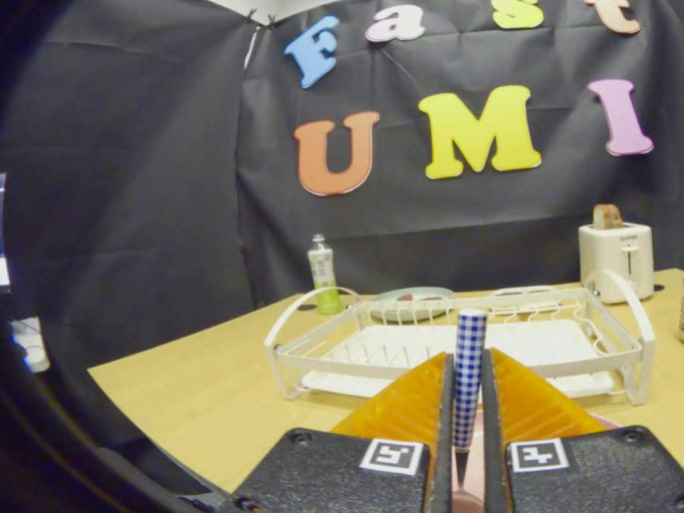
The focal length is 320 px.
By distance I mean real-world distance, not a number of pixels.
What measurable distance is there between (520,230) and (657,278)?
42.7 centimetres

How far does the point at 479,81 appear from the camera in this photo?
80.4 centimetres

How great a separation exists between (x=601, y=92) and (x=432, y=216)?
0.72 meters

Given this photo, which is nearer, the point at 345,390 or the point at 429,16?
the point at 345,390

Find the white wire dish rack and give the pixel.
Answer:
[421,348]

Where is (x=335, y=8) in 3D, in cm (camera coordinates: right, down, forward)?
(-18.2, -120.1, 102.1)

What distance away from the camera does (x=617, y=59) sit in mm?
557

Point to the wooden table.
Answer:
(220, 400)

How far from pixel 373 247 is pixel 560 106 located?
0.77 m

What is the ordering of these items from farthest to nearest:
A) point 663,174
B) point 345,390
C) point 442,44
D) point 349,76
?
point 349,76, point 442,44, point 663,174, point 345,390

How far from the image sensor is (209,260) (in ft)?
3.46

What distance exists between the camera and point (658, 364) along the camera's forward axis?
22.6 centimetres

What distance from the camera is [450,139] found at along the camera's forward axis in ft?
2.85

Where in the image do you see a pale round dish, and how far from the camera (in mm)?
(411,303), 557 mm

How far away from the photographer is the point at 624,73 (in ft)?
1.82

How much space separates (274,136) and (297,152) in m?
0.13

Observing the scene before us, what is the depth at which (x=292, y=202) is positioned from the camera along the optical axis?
1.10 meters

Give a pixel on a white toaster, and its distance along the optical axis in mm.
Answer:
(616, 258), 435 mm

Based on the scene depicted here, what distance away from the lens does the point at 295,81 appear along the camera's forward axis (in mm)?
1103

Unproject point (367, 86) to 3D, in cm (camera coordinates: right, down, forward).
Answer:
(3.6, -65.7, 97.2)

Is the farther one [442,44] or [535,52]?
[442,44]

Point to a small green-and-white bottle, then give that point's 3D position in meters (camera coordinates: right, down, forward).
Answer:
(322, 274), at (-0.046, 0.046, 0.759)
